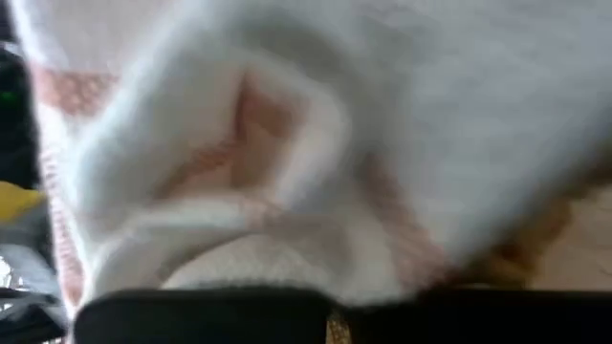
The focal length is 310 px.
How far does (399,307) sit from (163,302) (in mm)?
41

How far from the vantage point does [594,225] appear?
0.399 ft

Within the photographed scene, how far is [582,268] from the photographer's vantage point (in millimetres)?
125

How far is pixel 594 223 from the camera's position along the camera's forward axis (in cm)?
12.2

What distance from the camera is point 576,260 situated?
0.127 meters

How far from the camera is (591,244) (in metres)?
0.123

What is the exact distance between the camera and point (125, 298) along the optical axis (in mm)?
34

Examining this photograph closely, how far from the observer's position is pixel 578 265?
0.126 metres

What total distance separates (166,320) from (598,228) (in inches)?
6.19

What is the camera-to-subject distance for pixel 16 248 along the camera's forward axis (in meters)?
0.152

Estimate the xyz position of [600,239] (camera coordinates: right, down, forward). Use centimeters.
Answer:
(11.7, 2.7, 12.1)

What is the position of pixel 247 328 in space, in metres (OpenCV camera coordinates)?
(-0.006, 0.018, 0.035)

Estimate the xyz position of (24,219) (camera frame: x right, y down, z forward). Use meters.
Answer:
(-0.144, 0.024, 0.158)

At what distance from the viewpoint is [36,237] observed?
0.511 feet
